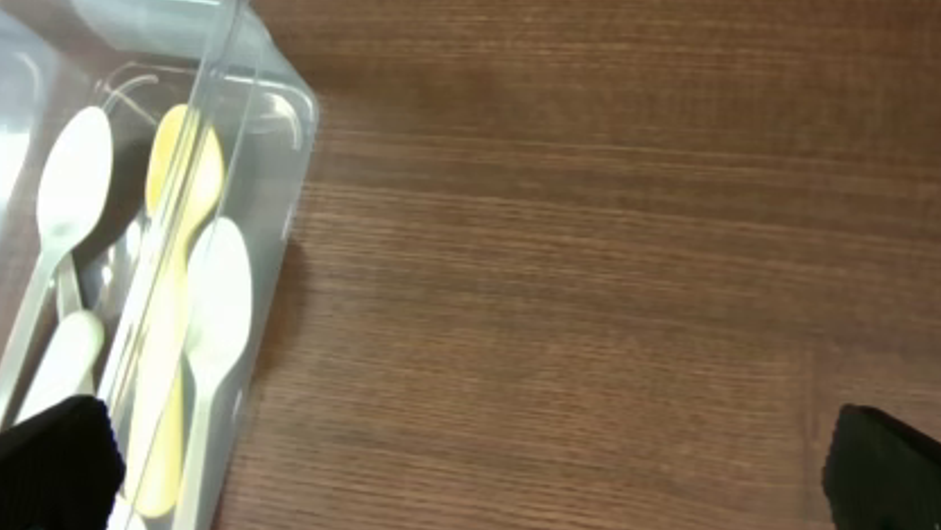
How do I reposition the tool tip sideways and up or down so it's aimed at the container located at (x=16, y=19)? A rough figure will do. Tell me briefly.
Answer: Just 7 in to the left and 0 in up.
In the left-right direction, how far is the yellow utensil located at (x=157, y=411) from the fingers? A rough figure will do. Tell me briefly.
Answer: Maybe 5 in to the left.
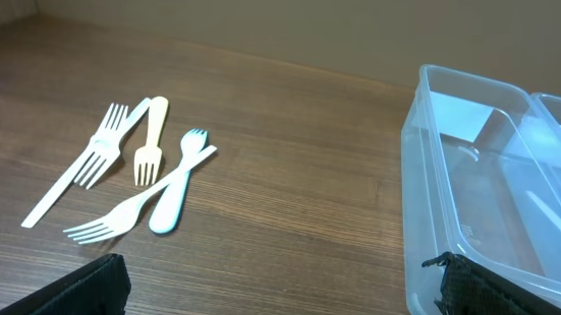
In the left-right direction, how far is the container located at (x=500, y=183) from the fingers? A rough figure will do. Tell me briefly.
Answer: Maybe 11 in to the right.
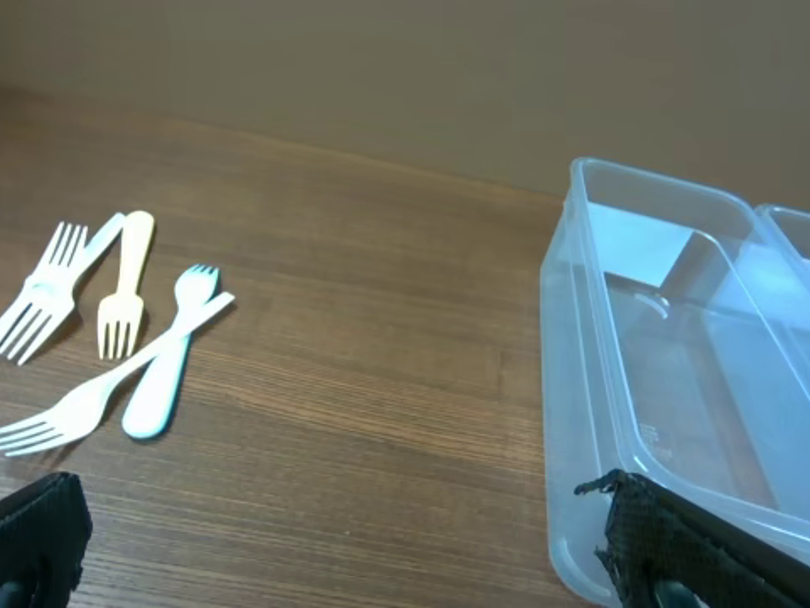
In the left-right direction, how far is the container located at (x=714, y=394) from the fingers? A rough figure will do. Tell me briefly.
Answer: Maybe 10 in to the right.
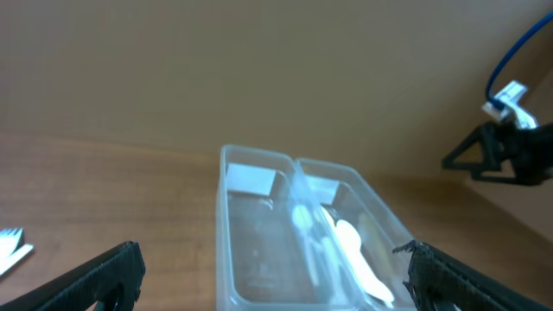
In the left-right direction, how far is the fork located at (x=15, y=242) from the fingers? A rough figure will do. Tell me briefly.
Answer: Maybe 12 in to the left.
